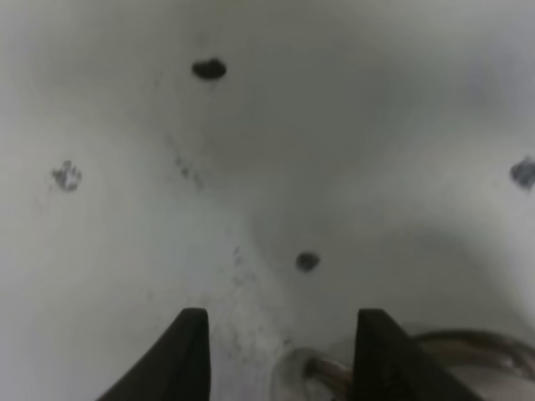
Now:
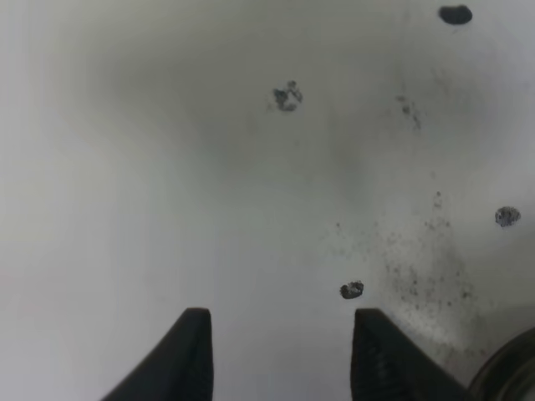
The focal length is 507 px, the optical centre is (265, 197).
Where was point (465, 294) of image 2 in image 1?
[286, 341]
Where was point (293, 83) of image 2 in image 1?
[69, 162]
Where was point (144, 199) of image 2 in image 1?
out of view
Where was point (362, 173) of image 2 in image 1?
[159, 241]
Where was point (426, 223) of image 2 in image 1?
[232, 279]
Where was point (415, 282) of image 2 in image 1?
[236, 338]
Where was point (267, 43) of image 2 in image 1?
[31, 126]
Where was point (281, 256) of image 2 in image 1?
[102, 336]
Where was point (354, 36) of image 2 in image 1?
[116, 104]
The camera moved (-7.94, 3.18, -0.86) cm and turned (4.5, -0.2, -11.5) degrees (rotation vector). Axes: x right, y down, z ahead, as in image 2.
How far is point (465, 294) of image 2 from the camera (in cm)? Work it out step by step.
Match in image 1: (286, 341)
Lens distortion: small
With the camera's turn undone = (286, 341) rotated by (-4.5, 0.2, 11.5) degrees = (254, 386)
Parallax in x = 254 − 465 = -211 px
Pixels from centre = 254 − 265 = -11 px
Depth = (focal length × move right − pixels from centre × move ahead) ÷ parallax = (507 × (-7.94) − (-11) × (-0.86)) ÷ (-211) = (-4025.58 − 9.46) ÷ (-211) = -4035.04 ÷ (-211) = 19.1 cm
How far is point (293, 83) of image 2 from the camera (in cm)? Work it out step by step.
Match in image 1: (69, 162)
Lens distortion: small
With the camera's turn undone = (69, 162) rotated by (-4.5, 0.2, 11.5) degrees = (79, 164)
Parallax in x = 79 − 293 = -214 px
Pixels from centre = 79 − 265 = -186 px
Depth = (focal length × move right − pixels from centre × move ahead) ÷ parallax = (507 × (-7.94) − (-186) × (-0.86)) ÷ (-214) = (-4025.58 − 159.96) ÷ (-214) = -4185.54 ÷ (-214) = 19.6 cm
